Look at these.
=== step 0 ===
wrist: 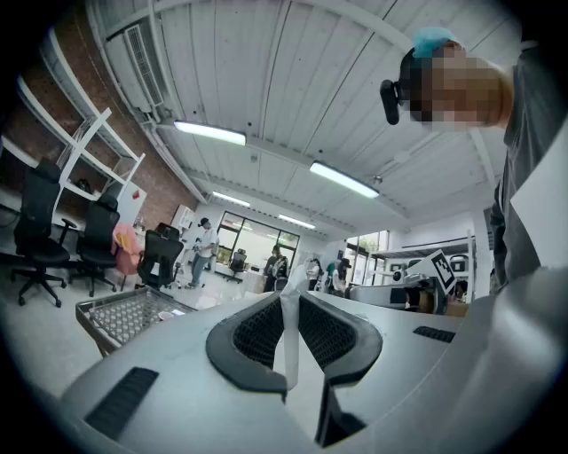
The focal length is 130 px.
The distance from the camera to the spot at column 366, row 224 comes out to 3.86 m.
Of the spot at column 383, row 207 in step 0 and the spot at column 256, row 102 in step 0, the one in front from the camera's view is the spot at column 256, row 102 in step 0.
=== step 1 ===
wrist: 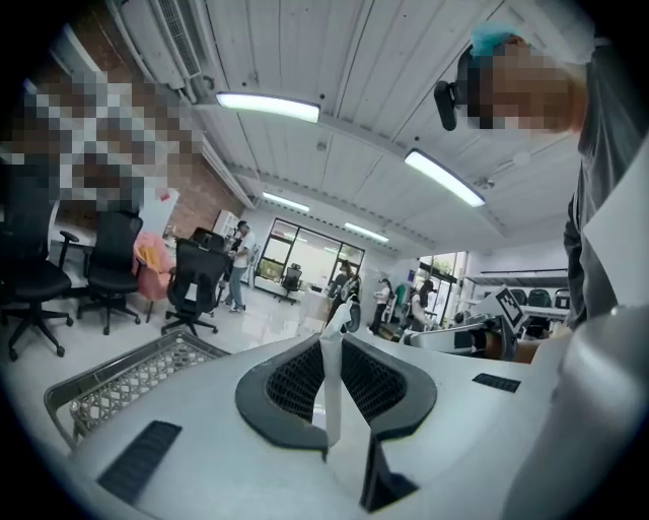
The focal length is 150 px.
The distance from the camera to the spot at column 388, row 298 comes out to 3.89 m.
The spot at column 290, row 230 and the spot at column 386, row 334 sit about 4.21 m from each other.
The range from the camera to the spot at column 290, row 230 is 4.75 m.
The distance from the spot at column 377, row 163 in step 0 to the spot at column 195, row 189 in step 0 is 4.81 m.
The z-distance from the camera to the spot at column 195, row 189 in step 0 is 3.76 m.
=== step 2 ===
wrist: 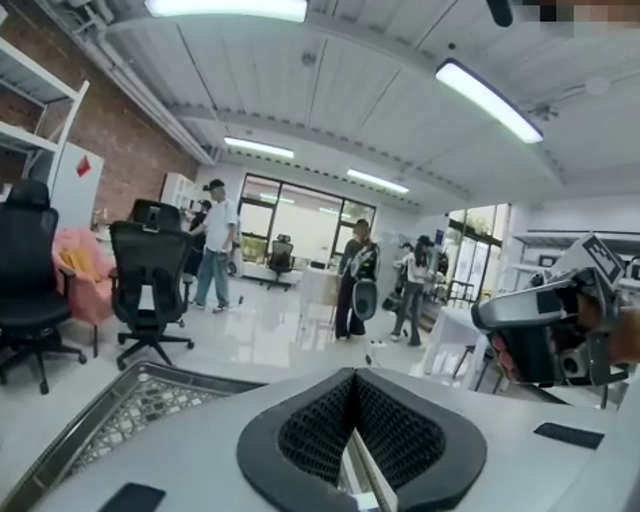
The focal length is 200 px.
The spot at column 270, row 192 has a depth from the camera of 4.80 m.
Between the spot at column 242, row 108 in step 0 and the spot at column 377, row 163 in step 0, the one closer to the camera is the spot at column 242, row 108 in step 0.
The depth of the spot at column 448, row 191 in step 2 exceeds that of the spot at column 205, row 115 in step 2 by 0.59 m.
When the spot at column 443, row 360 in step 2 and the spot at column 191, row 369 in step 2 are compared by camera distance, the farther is the spot at column 443, row 360 in step 2.
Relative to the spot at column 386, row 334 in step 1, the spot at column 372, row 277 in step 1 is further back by 0.95 m.
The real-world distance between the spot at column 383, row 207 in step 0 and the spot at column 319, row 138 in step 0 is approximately 2.23 m.
